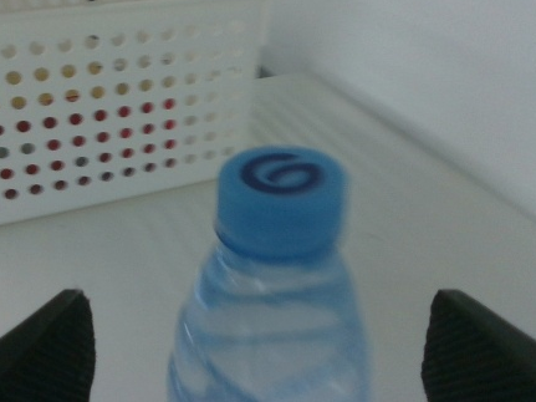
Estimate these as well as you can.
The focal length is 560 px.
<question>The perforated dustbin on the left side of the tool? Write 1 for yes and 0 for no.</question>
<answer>1</answer>
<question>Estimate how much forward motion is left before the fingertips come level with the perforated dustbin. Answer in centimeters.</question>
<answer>22.8 cm</answer>
